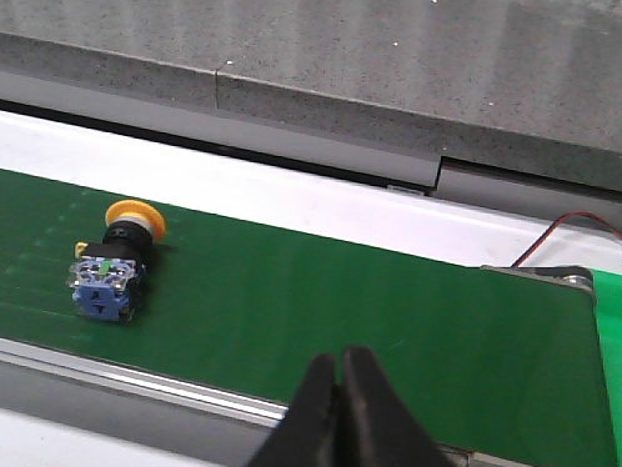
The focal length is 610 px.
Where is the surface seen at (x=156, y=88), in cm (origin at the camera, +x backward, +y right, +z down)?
(-61.9, -15.3, -14.4)

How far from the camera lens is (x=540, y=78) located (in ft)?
2.14

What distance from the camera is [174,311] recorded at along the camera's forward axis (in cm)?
37.9

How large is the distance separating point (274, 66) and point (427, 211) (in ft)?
0.69

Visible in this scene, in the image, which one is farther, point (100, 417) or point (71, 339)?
point (100, 417)

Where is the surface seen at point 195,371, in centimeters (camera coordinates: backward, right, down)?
(-34.5, -6.4, 7.7)

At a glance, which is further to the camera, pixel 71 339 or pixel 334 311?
pixel 334 311

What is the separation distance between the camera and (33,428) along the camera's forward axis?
1.284 feet

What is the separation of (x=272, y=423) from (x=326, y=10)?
1.903 ft

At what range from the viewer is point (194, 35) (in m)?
0.67

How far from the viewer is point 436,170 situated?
611 mm

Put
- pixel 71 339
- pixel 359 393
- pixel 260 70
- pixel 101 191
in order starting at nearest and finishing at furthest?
pixel 359 393 → pixel 71 339 → pixel 101 191 → pixel 260 70

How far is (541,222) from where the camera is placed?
1.967ft

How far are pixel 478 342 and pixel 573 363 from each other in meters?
0.06

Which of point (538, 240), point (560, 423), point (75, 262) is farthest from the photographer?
point (538, 240)

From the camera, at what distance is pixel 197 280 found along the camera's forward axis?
403mm

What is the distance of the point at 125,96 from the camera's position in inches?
25.19

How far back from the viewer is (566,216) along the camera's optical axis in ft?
1.89

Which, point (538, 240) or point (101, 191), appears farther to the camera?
point (538, 240)

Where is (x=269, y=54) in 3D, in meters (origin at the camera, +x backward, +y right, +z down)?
(-0.642, -0.043, -0.186)

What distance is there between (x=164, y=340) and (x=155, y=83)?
33.8 cm

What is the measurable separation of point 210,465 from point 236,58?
40.5cm

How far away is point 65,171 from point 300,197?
0.756 feet
